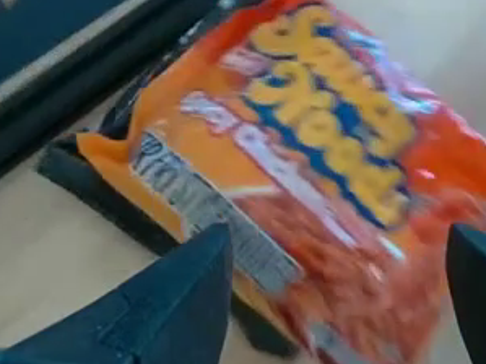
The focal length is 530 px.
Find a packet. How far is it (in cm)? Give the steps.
Location: (293, 143)
Edges: (186, 50), (441, 302)
Size in the image = √((441 − 186)² + (302 − 50)²) = 359 px
Physical size ≈ 12.6 cm
Depth = focal length × physical size / size in the image = 530 × 12.6 / 359 = 18.6 cm
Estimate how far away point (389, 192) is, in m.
0.185
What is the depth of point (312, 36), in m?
0.194
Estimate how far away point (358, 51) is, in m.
0.196
